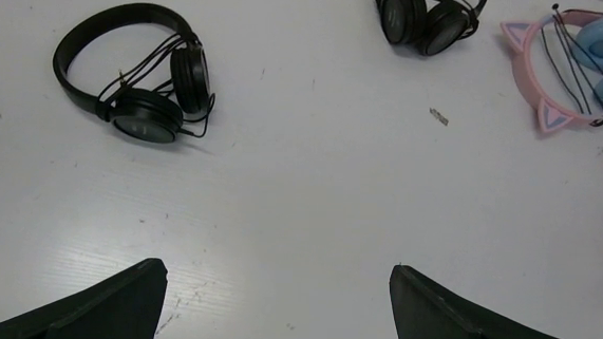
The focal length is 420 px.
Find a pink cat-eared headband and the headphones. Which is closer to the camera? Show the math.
Pink cat-eared headband: at (553, 116), depth ~ 56.6 cm
Headphones: at (146, 114), depth ~ 39.8 cm
Compare the depths: 39.8 < 56.6
Closer to the camera: headphones
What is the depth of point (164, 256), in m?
0.427
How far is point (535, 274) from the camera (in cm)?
52.3
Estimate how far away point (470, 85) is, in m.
0.576
